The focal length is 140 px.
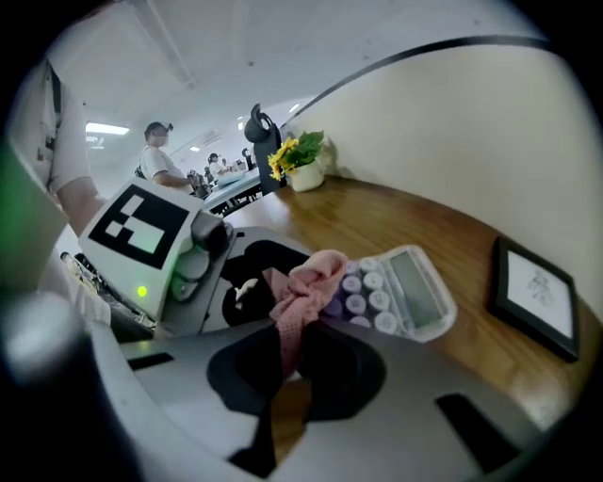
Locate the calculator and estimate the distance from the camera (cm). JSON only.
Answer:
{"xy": [405, 288], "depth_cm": 10.7}

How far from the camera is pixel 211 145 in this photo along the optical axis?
316.0cm

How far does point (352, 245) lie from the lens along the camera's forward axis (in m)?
0.20

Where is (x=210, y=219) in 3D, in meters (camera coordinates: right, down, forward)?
(-0.069, -0.018, 0.094)

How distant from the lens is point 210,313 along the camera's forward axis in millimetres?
83

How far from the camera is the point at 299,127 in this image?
501 millimetres

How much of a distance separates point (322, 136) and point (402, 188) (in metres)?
0.27

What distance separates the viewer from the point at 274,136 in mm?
550

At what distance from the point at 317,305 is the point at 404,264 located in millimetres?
95

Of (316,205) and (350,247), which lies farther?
(316,205)

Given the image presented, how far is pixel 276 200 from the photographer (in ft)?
1.54

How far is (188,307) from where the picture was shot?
0.08 meters

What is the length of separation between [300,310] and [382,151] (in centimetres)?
35.1

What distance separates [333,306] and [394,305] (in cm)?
5.3

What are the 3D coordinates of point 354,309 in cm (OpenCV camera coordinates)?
(4.1, 5.3, 10.5)

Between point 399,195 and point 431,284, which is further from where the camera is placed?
point 399,195

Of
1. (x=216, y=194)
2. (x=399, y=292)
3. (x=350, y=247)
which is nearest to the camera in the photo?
(x=399, y=292)

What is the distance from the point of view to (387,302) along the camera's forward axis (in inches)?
3.94
